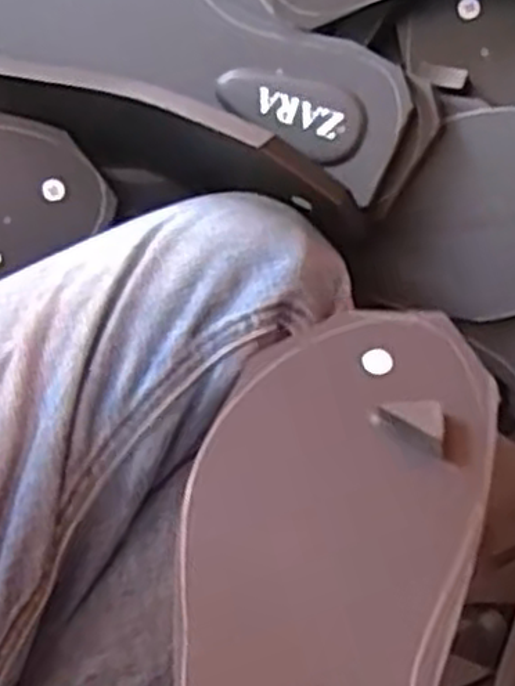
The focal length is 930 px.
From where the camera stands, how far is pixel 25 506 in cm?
38.1

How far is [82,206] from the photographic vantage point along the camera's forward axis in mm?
484

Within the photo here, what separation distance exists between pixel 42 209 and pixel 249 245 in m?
0.138

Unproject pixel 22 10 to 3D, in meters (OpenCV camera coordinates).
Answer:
(-0.128, -0.183, 0.513)

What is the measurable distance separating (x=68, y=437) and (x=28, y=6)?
10.18 inches

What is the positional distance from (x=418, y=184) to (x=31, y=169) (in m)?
0.195

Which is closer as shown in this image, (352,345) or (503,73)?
(352,345)

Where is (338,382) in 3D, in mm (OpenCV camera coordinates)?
(32, 15, 363)

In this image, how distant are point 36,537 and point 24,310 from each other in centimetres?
9.5

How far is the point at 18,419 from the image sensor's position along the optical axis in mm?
392

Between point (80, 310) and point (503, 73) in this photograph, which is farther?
point (503, 73)

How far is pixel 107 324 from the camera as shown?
0.395m

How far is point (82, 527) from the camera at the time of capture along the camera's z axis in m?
0.395

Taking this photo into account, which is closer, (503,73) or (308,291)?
(308,291)

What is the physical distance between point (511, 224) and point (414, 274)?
55 millimetres

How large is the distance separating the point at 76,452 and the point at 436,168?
21.4 cm

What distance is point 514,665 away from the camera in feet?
1.345

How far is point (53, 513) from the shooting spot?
0.384m

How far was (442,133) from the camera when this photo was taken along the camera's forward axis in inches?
17.45

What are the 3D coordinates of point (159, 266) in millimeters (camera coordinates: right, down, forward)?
(-41, -33, 401)

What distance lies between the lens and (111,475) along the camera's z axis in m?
0.391
